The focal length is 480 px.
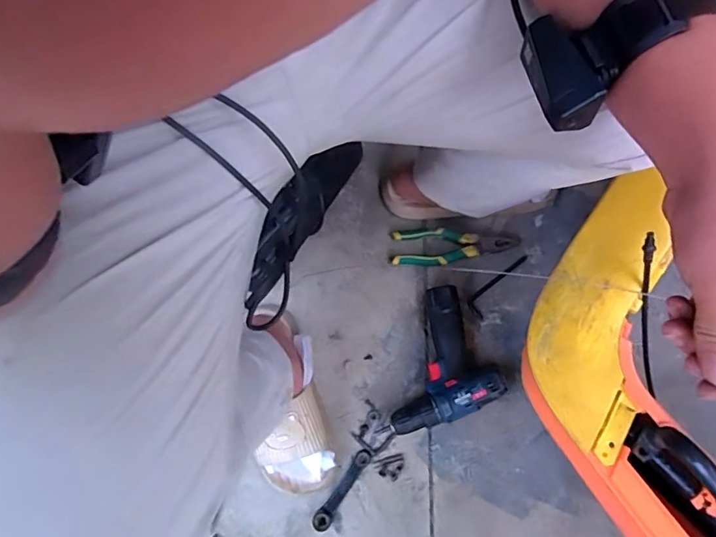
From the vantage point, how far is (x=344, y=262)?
815mm

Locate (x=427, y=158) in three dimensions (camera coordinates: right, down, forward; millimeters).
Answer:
(97, -153, 660)

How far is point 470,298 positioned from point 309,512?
0.415 m

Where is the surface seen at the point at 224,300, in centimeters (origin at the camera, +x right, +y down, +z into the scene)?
(-10.0, 2.4, 37.5)

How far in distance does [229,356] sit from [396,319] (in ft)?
1.471

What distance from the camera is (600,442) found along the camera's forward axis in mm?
450

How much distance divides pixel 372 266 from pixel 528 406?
33.7 centimetres

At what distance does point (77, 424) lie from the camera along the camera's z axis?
10.82 inches

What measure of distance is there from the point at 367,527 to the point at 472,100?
638mm

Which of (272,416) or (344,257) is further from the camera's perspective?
(344,257)

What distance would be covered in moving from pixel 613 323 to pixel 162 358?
0.411 m

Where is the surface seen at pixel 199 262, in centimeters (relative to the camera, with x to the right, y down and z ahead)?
(-11.0, -0.4, 35.0)

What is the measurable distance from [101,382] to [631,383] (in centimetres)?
44.2

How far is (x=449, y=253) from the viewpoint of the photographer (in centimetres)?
77.3

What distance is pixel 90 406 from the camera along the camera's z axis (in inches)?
11.04

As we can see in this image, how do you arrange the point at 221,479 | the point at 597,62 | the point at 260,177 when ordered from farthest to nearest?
the point at 260,177, the point at 221,479, the point at 597,62

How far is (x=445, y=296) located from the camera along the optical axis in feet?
2.428

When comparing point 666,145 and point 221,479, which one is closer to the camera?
point 666,145

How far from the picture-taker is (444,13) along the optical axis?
0.370 meters

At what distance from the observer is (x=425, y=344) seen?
77.8 cm

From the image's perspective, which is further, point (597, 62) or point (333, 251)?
point (333, 251)

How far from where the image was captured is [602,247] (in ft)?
1.673

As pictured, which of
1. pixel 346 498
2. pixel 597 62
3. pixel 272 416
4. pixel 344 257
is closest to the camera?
pixel 597 62
